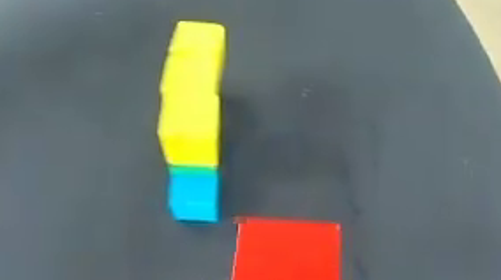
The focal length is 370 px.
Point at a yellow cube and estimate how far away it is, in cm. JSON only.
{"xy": [186, 131], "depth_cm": 19.1}
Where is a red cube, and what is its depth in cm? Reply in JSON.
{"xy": [288, 259], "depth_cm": 10.2}
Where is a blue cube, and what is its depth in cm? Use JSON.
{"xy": [193, 185], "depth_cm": 23.8}
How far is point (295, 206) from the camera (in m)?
0.28
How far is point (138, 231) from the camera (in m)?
0.25
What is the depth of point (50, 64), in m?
0.31
